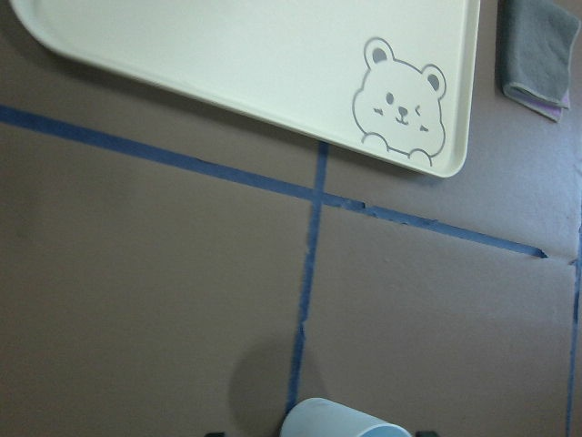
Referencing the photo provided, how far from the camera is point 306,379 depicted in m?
0.34

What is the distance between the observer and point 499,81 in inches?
18.30

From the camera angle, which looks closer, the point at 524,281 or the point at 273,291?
the point at 273,291

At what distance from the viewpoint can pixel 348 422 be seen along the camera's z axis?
0.28 meters

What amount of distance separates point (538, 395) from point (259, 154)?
1.415 ft

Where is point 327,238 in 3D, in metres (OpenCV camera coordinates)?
(0.030, 0.014, 0.353)

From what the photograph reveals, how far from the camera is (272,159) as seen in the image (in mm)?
330

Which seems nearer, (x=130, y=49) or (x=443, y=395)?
(x=130, y=49)

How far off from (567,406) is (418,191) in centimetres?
35.2

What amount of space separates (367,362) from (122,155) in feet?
0.86

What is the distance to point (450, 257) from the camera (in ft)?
1.38

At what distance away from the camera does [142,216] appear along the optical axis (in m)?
0.28

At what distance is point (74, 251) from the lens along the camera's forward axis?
10.39 inches

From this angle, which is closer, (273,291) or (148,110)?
(148,110)

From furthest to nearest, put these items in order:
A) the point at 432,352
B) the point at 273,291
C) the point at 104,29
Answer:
1. the point at 432,352
2. the point at 273,291
3. the point at 104,29

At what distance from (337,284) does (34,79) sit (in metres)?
0.26

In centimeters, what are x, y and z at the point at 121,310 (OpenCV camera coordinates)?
(-11.1, 5.9, 27.6)

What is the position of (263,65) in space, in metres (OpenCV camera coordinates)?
(-0.022, -0.120, 0.326)

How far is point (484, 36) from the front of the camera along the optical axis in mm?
455

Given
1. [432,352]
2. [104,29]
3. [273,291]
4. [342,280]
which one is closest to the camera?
[104,29]

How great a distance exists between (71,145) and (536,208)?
1.579ft

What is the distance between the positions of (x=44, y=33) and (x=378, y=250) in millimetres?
294

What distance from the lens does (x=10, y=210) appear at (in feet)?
0.81
